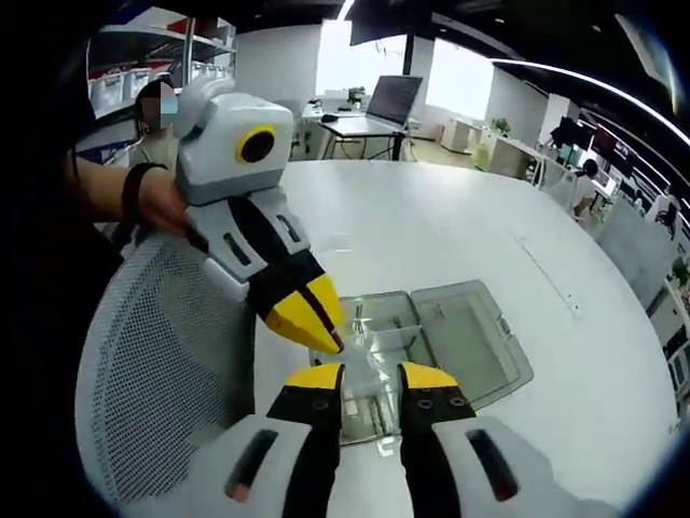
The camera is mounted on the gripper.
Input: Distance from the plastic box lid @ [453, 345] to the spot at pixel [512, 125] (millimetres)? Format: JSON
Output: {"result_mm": 6407}
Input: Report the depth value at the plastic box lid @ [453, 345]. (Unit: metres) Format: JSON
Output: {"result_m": 0.23}
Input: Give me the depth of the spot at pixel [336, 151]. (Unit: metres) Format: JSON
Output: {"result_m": 2.01}
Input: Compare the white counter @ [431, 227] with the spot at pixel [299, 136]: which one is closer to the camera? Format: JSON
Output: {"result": "white counter @ [431, 227]"}
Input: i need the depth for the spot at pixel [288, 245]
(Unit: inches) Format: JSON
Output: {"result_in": 6}
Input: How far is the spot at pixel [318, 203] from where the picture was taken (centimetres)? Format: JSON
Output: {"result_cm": 51}
